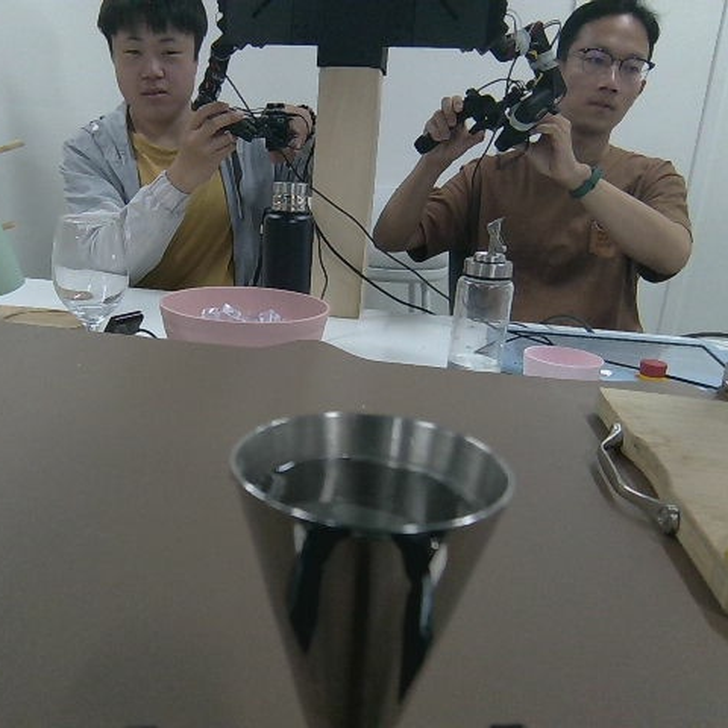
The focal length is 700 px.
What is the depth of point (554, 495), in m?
0.366
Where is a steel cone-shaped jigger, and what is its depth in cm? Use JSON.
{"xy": [372, 508], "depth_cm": 13.8}
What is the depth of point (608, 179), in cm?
140.2
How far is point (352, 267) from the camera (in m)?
1.172
